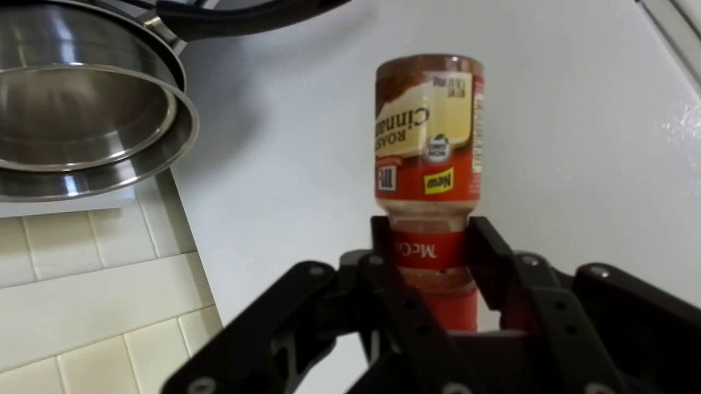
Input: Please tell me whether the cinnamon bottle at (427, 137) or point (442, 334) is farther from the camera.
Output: The cinnamon bottle at (427, 137).
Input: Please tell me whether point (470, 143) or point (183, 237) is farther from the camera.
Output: Point (183, 237).
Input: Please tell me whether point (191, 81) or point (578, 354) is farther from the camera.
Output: Point (191, 81).
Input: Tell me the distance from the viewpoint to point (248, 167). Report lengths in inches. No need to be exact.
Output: Approx. 23 inches.
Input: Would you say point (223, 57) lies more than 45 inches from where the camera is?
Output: No.
